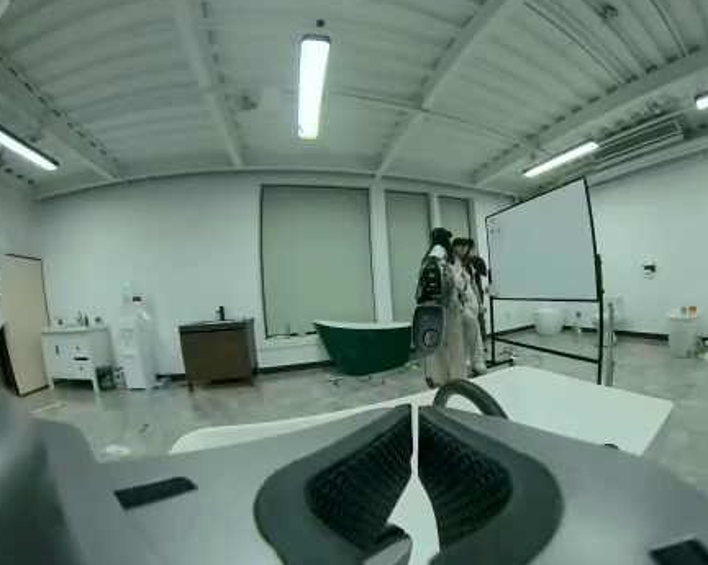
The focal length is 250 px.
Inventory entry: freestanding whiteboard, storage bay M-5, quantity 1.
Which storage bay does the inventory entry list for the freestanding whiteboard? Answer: The entry lists storage bay M-5 for the freestanding whiteboard.
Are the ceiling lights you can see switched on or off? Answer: Switched on
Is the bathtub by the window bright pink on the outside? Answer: No, the outside of the bathtub by the window is dark green.
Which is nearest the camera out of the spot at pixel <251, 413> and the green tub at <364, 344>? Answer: the spot at pixel <251, 413>
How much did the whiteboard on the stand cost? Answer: I can't tell what the whiteboard cost from a photo.
